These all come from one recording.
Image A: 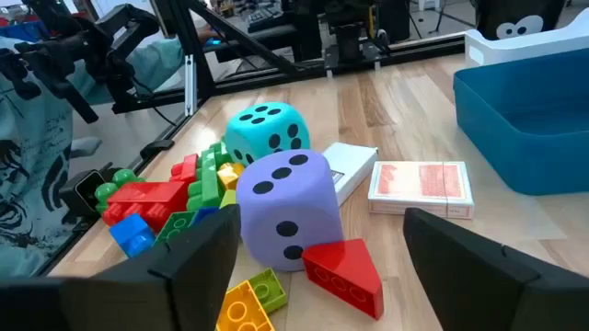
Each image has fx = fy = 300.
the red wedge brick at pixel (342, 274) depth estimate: 8.3 inches
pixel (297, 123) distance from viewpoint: 14.1 inches
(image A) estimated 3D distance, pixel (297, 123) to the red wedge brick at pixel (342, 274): 7.7 inches
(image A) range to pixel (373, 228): 11.2 inches
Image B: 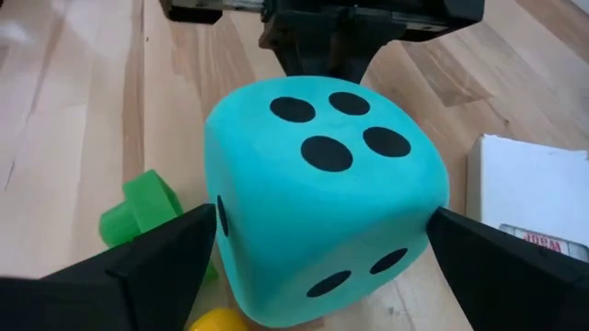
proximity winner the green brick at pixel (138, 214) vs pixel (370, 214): pixel (370, 214)
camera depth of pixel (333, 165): 3.5 inches
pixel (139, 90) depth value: 9.5 inches
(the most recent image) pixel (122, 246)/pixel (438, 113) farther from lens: pixel (438, 113)
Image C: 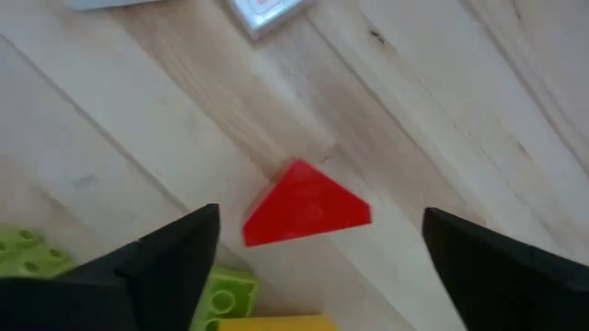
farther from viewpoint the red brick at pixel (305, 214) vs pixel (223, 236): pixel (223, 236)
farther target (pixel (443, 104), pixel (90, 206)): pixel (443, 104)
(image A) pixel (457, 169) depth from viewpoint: 11.8 inches
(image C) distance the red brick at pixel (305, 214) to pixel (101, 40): 5.4 inches
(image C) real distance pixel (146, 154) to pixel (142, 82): 1.5 inches
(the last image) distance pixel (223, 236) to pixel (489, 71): 7.5 inches
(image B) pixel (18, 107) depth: 9.2 inches
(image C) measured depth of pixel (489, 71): 7.3 inches
